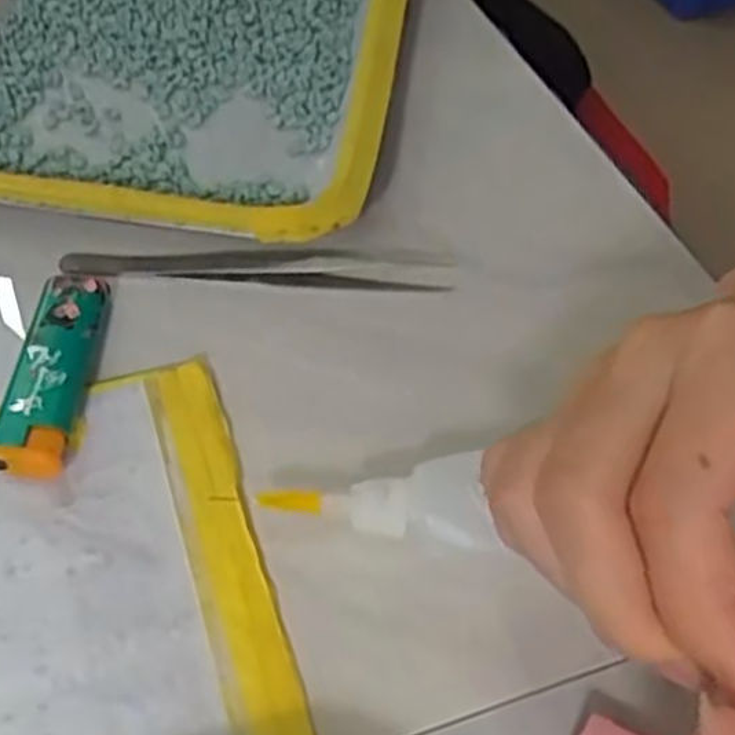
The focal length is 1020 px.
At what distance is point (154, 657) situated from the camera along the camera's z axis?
267 mm

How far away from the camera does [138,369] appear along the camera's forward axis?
1.082 ft

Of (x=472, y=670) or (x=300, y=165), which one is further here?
(x=300, y=165)

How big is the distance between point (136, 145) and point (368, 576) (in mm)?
196

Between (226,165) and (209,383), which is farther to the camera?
(226,165)

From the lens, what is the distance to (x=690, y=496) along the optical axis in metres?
0.201

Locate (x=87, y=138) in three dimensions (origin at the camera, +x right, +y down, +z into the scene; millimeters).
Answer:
(-111, -91, 391)

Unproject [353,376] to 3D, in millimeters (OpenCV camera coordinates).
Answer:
(-6, 3, 334)

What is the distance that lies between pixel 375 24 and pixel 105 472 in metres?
0.226

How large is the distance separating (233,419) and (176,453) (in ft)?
0.078

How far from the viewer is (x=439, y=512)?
0.285m

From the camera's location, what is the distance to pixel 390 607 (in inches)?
11.29

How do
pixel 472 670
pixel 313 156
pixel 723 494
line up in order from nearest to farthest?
pixel 723 494, pixel 472 670, pixel 313 156

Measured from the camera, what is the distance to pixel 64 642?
0.872 ft

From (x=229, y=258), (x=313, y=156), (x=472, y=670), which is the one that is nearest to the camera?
(x=472, y=670)

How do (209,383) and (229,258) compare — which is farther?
(229,258)

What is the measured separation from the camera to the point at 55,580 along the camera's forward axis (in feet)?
0.907

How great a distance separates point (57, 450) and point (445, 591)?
11.7 cm

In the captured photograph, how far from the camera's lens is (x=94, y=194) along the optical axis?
1.138 feet

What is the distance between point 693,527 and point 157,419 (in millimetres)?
166

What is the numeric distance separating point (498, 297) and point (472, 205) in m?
0.046

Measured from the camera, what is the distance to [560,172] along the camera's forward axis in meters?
0.407

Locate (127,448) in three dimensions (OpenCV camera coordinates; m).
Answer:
(-0.074, 0.024, 0.305)
